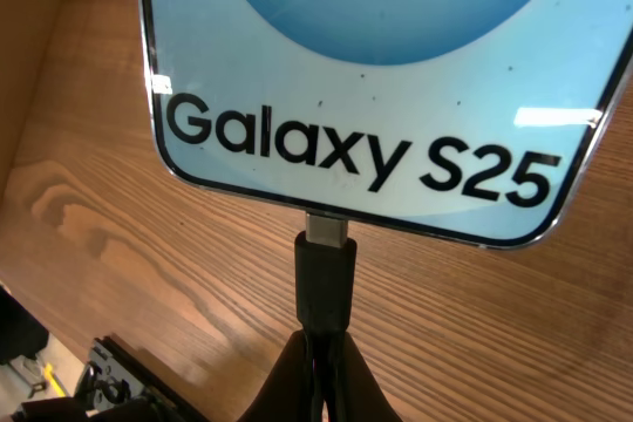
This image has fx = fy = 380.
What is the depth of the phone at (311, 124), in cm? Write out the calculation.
Real span ≈ 6.8 cm
Edge pixels: (152, 124), (606, 124)
Apparent span = 606 - 152 = 454 px
Distance from the camera = focal length · real span / apparent span = 380 · 6.8 / 454 = 5.7 cm
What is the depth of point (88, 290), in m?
0.54
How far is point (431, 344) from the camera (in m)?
0.31
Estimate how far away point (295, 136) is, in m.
0.06
